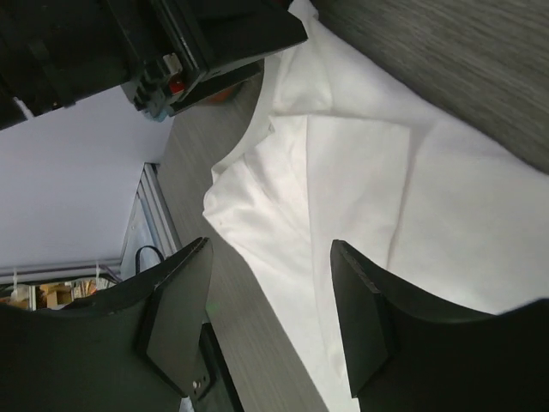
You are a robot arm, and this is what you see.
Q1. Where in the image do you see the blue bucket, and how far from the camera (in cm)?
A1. The camera can't see the blue bucket from here.

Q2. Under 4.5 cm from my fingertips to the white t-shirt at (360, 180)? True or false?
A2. False

